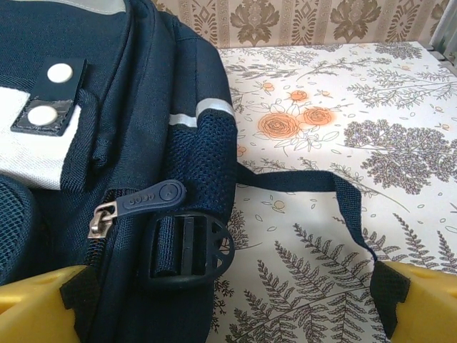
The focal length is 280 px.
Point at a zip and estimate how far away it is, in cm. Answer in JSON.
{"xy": [166, 196], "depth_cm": 12.3}
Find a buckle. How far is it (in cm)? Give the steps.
Pixel: (202, 246)
Edge pixels: (186, 211), (186, 288)
Size in the image = 288 - 211 = 77 px
Physical size ~ 3.2 cm
Distance = focal length * physical size / size in the image = 280 * 3.2 / 77 = 11.6 cm
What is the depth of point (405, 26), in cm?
40.2
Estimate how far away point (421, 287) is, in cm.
7.0
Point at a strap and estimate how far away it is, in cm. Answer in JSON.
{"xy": [300, 180], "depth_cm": 21.2}
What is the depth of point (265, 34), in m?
0.409
